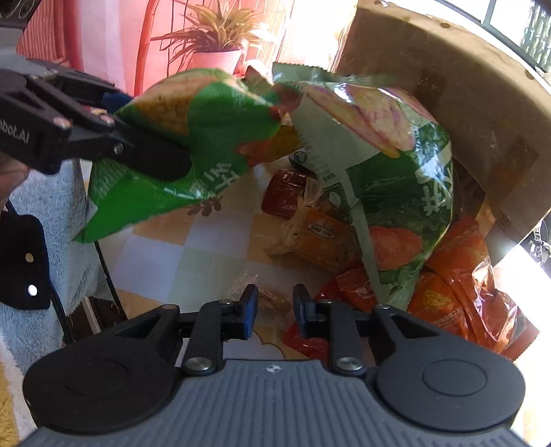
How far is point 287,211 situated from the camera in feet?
0.824

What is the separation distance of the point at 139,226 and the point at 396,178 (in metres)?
0.208

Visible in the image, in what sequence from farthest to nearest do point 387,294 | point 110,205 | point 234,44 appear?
point 234,44 → point 387,294 → point 110,205

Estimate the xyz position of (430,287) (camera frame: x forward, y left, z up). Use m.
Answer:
(0.138, -0.100, -0.039)

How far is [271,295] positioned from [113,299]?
0.409ft

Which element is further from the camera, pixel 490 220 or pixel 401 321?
pixel 490 220

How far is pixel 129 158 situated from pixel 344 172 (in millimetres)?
107

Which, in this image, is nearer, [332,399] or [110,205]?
[332,399]

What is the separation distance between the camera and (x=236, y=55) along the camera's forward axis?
0.536 m

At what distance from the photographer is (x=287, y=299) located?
0.638 feet

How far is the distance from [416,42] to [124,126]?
0.856ft

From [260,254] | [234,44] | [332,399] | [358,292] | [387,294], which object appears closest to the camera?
[332,399]

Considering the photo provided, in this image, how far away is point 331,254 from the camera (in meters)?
0.199

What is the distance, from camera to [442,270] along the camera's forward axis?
5.58 inches

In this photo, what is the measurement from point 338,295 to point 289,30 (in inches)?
28.19

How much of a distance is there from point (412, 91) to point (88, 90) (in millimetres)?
284

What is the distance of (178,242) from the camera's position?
0.211 metres

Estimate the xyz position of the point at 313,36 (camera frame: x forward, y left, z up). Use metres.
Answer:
(0.631, -0.124, 0.592)

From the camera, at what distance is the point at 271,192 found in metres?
0.268

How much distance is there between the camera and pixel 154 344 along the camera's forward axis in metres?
0.060

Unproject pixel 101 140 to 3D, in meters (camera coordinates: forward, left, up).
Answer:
(0.076, 0.064, 0.032)

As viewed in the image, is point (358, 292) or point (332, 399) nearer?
point (332, 399)

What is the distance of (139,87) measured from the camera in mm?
429
